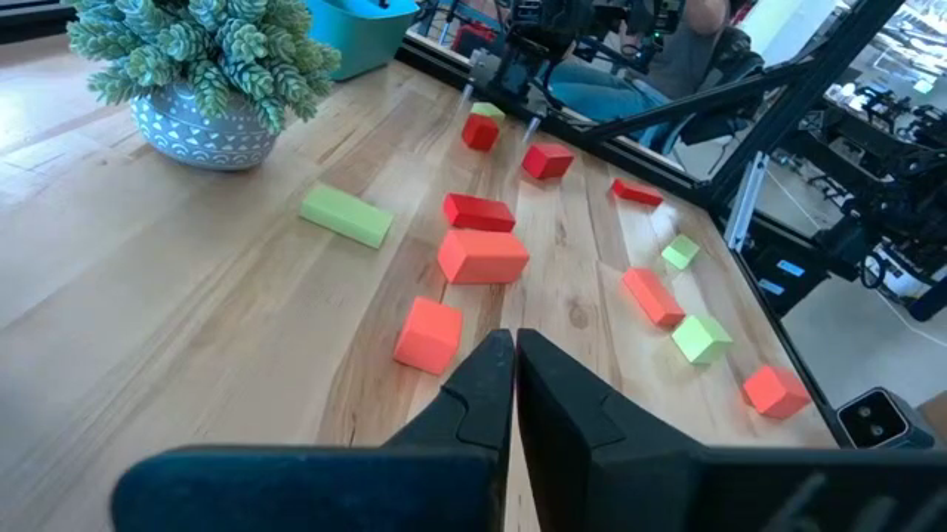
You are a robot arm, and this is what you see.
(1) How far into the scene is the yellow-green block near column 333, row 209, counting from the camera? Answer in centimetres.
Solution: ~34.0 centimetres
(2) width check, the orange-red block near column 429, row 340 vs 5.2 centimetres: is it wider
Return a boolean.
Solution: false
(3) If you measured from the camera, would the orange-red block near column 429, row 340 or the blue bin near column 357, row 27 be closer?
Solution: the orange-red block
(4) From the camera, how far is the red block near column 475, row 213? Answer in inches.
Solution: ~16.6 inches
